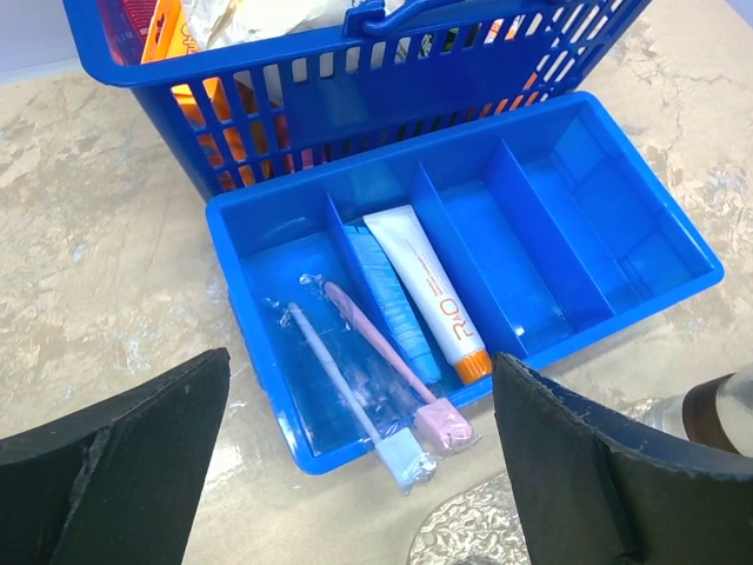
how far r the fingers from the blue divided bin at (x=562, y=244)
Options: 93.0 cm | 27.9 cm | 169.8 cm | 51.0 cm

27.9 cm

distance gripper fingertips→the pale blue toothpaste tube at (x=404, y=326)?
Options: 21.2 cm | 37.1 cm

21.2 cm

